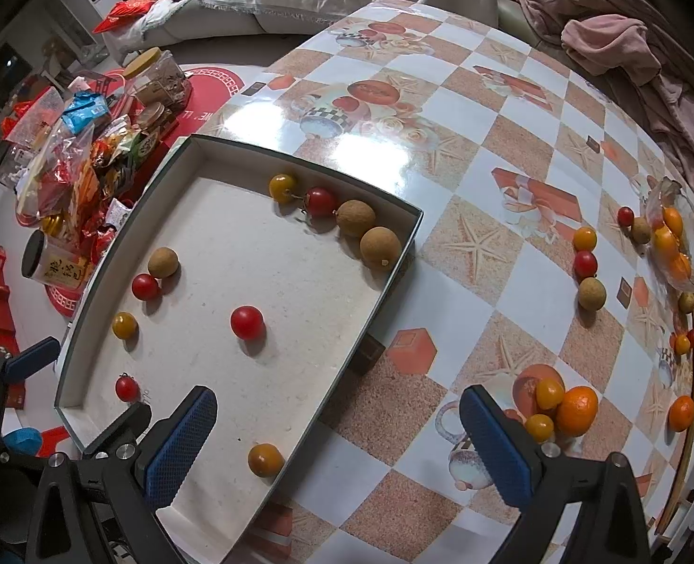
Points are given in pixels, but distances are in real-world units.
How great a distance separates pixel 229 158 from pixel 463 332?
229mm

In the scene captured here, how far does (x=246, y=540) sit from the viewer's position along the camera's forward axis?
0.483 ft

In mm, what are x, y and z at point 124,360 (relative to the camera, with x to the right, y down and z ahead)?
(-186, 62, 185)

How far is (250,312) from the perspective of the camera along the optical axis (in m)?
0.171

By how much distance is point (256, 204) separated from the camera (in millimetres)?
215

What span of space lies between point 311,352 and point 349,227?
8.3 cm

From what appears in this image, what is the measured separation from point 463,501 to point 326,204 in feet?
0.750

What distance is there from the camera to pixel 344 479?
0.523 feet

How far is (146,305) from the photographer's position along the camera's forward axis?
197mm

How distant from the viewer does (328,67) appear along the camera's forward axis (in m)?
0.263

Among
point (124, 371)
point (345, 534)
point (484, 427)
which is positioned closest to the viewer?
point (484, 427)

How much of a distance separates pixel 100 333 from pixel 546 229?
397 millimetres

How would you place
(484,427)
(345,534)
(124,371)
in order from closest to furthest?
(484,427)
(345,534)
(124,371)

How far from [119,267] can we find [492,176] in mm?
324

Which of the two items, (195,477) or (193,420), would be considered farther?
(195,477)

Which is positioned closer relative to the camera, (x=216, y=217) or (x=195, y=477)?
(x=195, y=477)

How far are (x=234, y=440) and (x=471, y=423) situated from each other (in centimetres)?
15.4

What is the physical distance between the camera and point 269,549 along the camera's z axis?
0.144 meters

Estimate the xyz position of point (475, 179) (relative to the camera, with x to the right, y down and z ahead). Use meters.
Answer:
(0.103, -0.084, 0.209)

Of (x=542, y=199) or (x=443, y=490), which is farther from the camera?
(x=542, y=199)

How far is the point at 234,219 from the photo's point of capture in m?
0.212

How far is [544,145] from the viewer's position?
0.216 m

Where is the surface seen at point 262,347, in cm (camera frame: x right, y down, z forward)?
(-5.6, 4.3, 18.2)
